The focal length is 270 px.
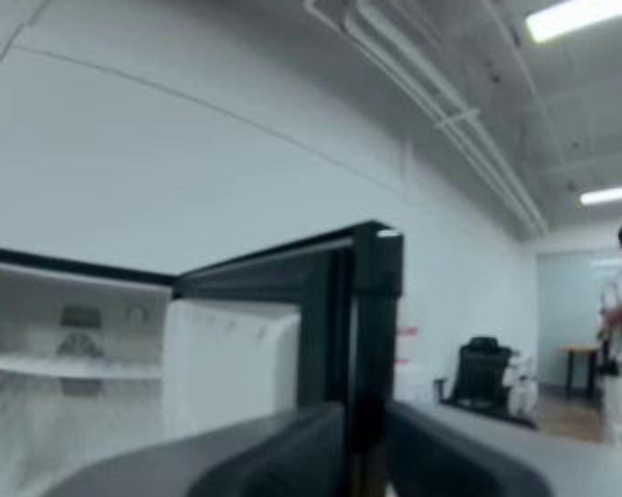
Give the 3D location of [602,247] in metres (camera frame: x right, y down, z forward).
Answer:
(4.739, -0.114, 2.975)

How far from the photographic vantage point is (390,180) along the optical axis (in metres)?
2.118

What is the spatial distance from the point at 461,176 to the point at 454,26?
1735 mm

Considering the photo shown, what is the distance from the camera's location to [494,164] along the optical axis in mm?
2461

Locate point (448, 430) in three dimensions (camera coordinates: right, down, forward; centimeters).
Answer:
(4.0, 5.5, 6.5)

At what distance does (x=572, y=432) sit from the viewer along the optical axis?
5.058 ft

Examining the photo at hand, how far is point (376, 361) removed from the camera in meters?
0.099

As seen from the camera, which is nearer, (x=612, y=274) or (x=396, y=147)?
(x=396, y=147)

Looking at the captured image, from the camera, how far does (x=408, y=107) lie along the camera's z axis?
250.1cm

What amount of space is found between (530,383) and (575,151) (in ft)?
11.898

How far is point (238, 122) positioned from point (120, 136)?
0.585m

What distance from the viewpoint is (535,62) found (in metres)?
1.997

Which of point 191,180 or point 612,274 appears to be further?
point 612,274

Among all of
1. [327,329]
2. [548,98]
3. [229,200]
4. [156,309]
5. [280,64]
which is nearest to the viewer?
[327,329]

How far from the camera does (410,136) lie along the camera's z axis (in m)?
2.415

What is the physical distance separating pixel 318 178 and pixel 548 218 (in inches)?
188.97

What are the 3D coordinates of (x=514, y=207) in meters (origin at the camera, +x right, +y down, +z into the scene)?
(2.825, -0.631, 3.191)

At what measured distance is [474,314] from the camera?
8.835ft

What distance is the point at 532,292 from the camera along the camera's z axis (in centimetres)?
374.9

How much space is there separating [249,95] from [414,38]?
4.310 ft

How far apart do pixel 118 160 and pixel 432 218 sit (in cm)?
238.2

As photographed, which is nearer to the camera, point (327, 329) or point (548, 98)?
point (327, 329)

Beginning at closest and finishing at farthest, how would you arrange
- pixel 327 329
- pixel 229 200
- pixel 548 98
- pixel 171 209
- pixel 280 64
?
pixel 327 329 → pixel 171 209 → pixel 229 200 → pixel 280 64 → pixel 548 98
